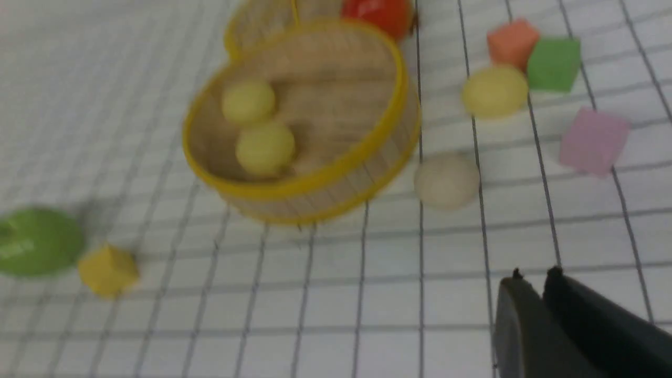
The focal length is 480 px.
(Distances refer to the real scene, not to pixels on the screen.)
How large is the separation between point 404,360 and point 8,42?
1.23 metres

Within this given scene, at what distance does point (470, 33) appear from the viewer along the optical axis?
50.0 cm

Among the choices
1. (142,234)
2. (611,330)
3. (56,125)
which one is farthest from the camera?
(56,125)

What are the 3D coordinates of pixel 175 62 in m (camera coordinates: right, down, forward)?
(-0.261, -0.207, 0.731)

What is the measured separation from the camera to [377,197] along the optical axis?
0.42 meters

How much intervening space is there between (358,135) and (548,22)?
0.22 meters

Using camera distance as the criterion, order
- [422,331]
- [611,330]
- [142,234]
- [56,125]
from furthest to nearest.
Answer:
[56,125], [142,234], [422,331], [611,330]

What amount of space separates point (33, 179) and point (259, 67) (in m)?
0.44

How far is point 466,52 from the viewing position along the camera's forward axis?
1.596 feet

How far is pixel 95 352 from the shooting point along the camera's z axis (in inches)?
18.48

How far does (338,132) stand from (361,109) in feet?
0.10

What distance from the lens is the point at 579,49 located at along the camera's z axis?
39.0 cm

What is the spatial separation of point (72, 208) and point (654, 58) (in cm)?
67.3

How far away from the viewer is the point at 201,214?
1.688 ft

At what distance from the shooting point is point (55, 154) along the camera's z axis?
0.73m

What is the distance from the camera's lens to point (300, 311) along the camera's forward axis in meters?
0.39

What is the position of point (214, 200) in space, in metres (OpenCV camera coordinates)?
(-0.142, 0.003, 0.517)

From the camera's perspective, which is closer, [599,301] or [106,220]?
[599,301]

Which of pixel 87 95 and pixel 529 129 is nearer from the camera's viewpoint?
pixel 529 129

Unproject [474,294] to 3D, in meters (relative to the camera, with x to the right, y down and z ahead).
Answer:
(0.093, 0.069, 0.343)

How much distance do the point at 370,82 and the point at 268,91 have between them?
115 mm

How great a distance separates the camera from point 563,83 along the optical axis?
395 millimetres

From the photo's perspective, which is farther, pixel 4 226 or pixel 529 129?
pixel 4 226
